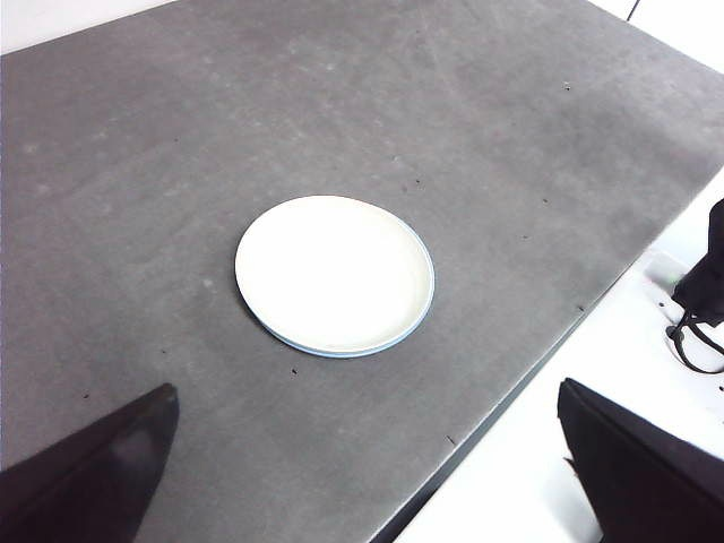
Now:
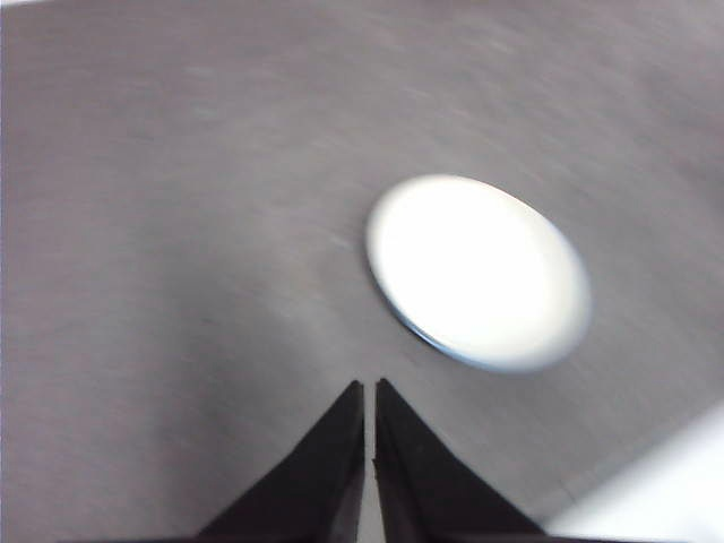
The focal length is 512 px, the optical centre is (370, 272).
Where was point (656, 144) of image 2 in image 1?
[481, 128]
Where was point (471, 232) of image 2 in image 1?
[331, 244]
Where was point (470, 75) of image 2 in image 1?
[305, 99]
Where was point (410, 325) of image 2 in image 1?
[290, 343]
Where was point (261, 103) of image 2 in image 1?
[103, 167]
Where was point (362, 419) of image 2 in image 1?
on the gripper
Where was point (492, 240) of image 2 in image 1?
[352, 246]
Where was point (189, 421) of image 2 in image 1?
hidden
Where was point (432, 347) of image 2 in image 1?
[315, 359]
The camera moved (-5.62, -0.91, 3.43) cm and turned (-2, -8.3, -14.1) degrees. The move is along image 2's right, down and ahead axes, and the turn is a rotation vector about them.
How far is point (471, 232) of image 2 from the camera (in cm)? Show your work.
In image 1: (331, 244)
Lens distortion: small
Without the rotation = (331, 244) rotated by (2, 8.3, 14.1) degrees = (415, 227)
Shift in x = 415 - 471 = -56 px
Pixels from centre = 415 - 370 = 45 px
Depth = (focal length * move right - pixels from centre * move ahead) / shift = (512 * (-5.62) - 45 * 3.43) / (-56) = (-2877.44 - 154.35) / (-56) = -3031.79 / (-56) = 54.1 cm
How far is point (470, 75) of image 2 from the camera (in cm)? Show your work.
In image 1: (305, 99)
Lens distortion: small
Without the rotation = (305, 99) rotated by (2, 8.3, 14.1) degrees = (425, 78)
Shift in x = 425 - 470 = -45 px
Pixels from centre = 425 - 370 = 55 px
Depth = (focal length * move right - pixels from centre * move ahead) / shift = (512 * (-5.62) - 55 * 3.43) / (-45) = (-2877.44 - 188.65) / (-45) = -3066.09 / (-45) = 68.1 cm
